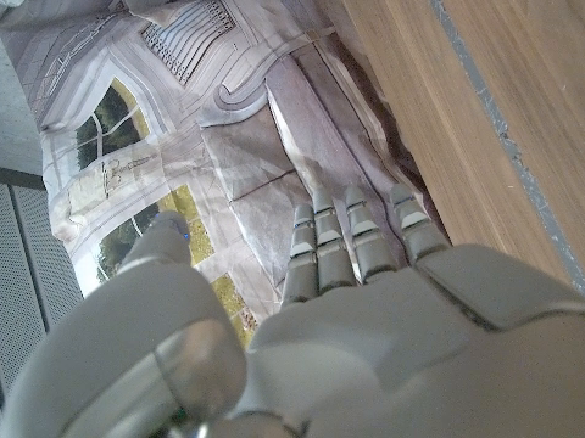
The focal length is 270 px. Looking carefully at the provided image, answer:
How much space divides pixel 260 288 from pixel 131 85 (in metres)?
0.552

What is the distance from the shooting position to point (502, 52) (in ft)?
0.749

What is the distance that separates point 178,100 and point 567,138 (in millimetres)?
693

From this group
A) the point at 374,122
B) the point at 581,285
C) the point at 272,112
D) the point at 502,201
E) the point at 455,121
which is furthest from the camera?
the point at 272,112

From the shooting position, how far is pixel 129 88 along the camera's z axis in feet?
2.262

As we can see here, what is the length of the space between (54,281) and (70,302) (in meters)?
0.111

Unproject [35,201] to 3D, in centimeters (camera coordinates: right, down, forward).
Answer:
(-124.4, -7.7, 140.5)

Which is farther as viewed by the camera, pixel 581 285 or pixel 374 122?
pixel 374 122

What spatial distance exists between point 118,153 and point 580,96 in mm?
766

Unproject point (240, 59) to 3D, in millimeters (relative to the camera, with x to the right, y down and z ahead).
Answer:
(-105, -304, 576)

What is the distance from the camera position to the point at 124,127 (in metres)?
0.698

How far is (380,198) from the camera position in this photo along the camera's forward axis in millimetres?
534

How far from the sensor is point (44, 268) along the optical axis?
131.7cm

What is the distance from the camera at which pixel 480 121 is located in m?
0.290

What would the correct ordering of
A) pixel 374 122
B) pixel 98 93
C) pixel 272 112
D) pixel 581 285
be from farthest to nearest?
pixel 98 93 → pixel 272 112 → pixel 374 122 → pixel 581 285

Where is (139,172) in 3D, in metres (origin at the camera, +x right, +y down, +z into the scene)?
(-0.323, -0.091, 0.602)

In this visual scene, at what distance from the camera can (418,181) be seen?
1.777 ft

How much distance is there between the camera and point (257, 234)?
527 mm

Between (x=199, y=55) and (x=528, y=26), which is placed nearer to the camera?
(x=528, y=26)

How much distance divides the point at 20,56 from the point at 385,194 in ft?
3.278

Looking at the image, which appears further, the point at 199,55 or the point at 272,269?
the point at 199,55

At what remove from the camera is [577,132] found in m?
0.189

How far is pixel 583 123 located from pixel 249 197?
0.465 meters
